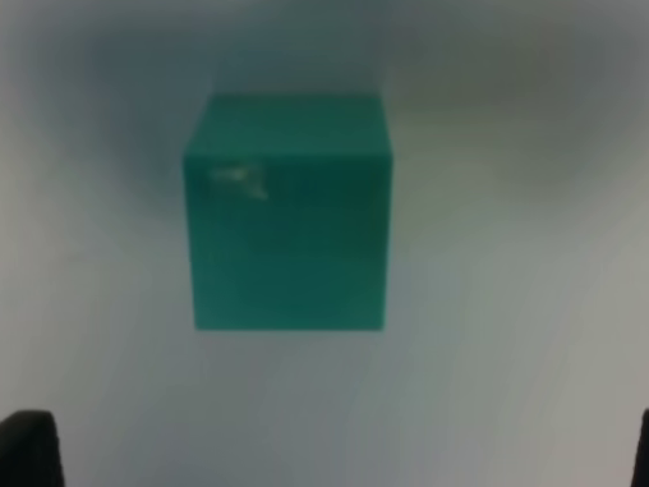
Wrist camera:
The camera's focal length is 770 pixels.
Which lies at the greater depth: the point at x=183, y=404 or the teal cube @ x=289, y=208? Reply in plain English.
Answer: Given the point at x=183, y=404 and the teal cube @ x=289, y=208, the farther one from the lens is the point at x=183, y=404.
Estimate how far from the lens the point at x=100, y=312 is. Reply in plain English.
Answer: Measured from the camera, the point at x=100, y=312 is 0.165 metres away.
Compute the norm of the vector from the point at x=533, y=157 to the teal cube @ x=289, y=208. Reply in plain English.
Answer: A straight line from the point at x=533, y=157 to the teal cube @ x=289, y=208 would be 0.053 metres long.
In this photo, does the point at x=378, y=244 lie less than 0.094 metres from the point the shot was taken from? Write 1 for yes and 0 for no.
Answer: 0
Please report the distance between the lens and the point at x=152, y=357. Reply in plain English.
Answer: The point at x=152, y=357 has a depth from the camera of 0.169 metres.
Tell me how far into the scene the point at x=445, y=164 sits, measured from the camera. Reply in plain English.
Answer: The z-distance from the camera to the point at x=445, y=164 is 0.156 metres.
